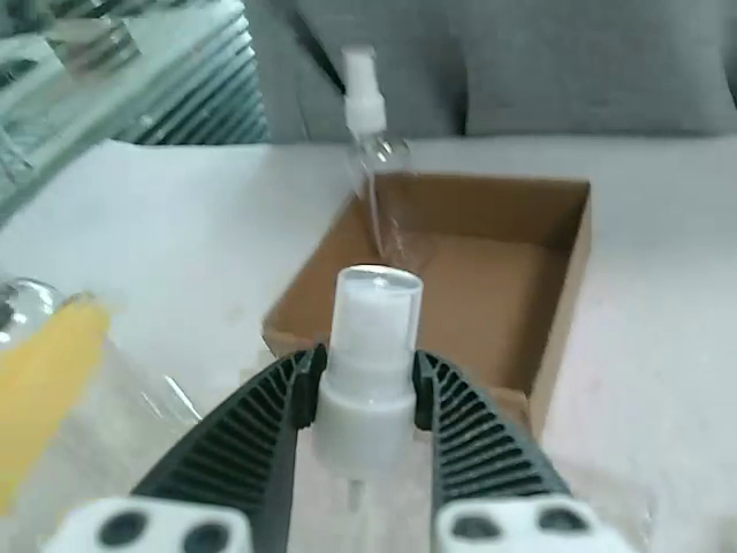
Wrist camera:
Tell me the distance from the viewpoint to the capped bottle at pixel (374,151). [inches] Roughly is fine. Digits only.
Answer:
12
Tell me the distance from the viewpoint to the box at pixel (507,265). [inches] Roughly is fine. Digits only.
Answer:
14
Tell me the distance from the viewpoint to pixel (544,210). [inches] Roughly is fine. Digits only.
Answer:
13
Tell me the distance from the viewpoint to pixel (302,323). [inches] Roughly is fine. Digits only.
Answer:
13
Tell me the distance from the viewpoint to pixel (584,311). [inches] Roughly is fine. Digits only.
Answer:
12
Tell me the distance from the viewpoint to pixel (636,462). [inches] Roughly is fine. Digits only.
Answer:
10
